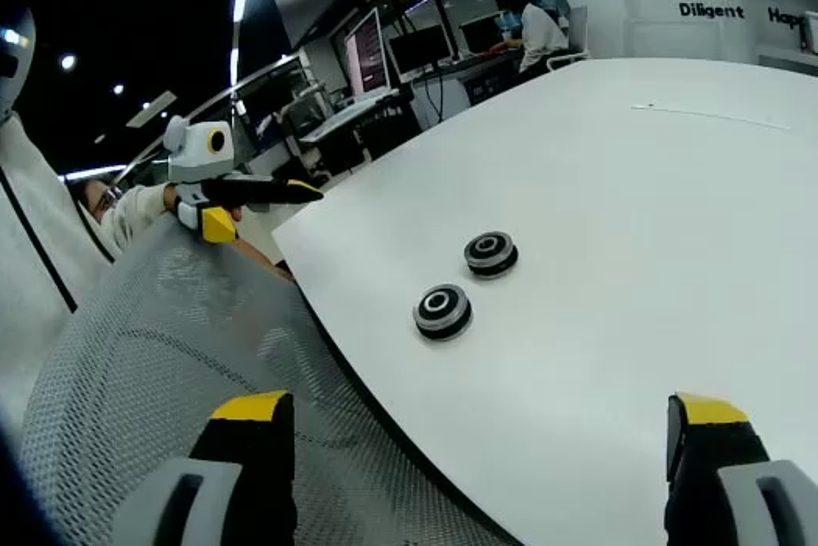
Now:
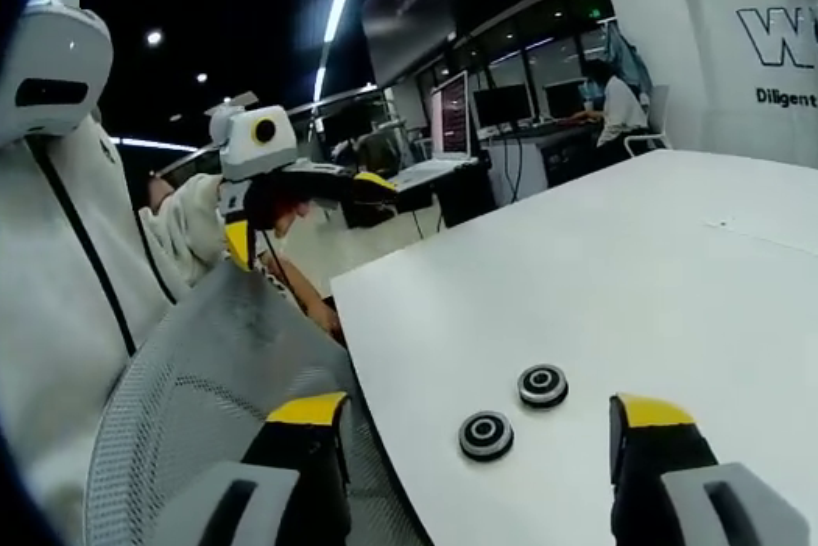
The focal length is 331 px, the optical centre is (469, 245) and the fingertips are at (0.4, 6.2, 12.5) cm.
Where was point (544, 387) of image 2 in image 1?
[491, 251]
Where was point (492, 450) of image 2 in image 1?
[449, 322]
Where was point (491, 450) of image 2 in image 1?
[448, 321]
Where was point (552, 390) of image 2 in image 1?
[500, 253]
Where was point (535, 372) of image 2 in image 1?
[480, 239]
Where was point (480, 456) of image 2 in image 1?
[438, 331]
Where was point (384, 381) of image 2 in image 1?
[332, 292]
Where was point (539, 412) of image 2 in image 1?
[491, 279]
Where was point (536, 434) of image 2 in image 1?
[493, 301]
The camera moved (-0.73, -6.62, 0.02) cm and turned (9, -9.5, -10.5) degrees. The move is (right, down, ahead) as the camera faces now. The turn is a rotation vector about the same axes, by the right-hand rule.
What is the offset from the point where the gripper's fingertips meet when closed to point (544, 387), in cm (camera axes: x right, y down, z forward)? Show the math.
Same point in image 1: (491, 251)
Lens distortion: too large to triangulate
Estimated depth ~ 25.3 cm
Right of the camera ~ 6.2 cm
Down from the camera ~ 11.9 cm
Offset = (right, down, depth) - fingertips = (6.2, 11.9, 25.3) - (0.4, 6.2, 12.5) = (5.8, 5.7, 12.8) cm
Between the fingers? no
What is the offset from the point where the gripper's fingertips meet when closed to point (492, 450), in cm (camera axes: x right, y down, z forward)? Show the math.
Same point in image 1: (449, 322)
Lens distortion: too large to triangulate
Estimated depth ~ 21.0 cm
Right of the camera ~ 1.7 cm
Down from the camera ~ 15.2 cm
Offset = (right, down, depth) - fingertips = (1.7, 15.2, 21.0) - (0.4, 6.2, 12.5) = (1.3, 9.0, 8.5) cm
Between the fingers? no
